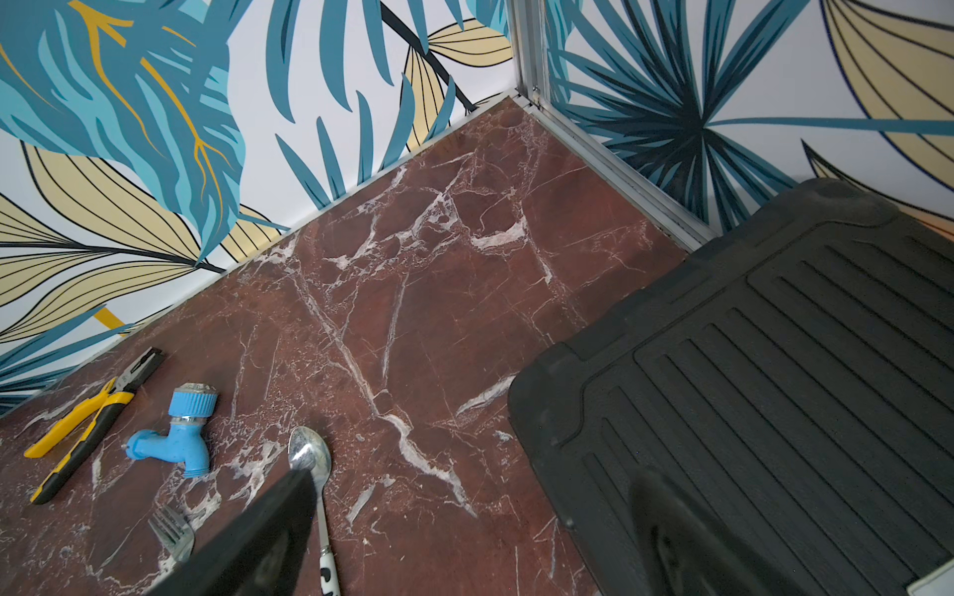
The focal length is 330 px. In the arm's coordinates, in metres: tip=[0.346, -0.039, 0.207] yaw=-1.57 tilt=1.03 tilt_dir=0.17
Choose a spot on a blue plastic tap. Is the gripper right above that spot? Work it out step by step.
Blue plastic tap: at (177, 448)
Where the gripper would land: (539, 502)
Error right in the picture ≈ -0.349 m
Error up in the picture ≈ 0.042 m
Picture right, in the arm's axes = (cos(yaw), sin(yaw)) = (cos(-1.57), sin(-1.57)) = (0.001, -1.000)
Picture up, in the arm's axes = (-sin(yaw), cos(yaw)) = (1.000, 0.001)
Move = error right × picture right + error up × picture up = -0.349 × (0.001, -1.000) + 0.042 × (1.000, 0.001) = (0.042, 0.349) m
Goal = tip + move = (0.346, -0.039) + (0.042, 0.349) = (0.388, 0.310) m
Length of the move = √(0.042² + 0.349²) = 0.352 m
Lined up (within 0.02 m)? 0.352 ≥ 0.02, so no
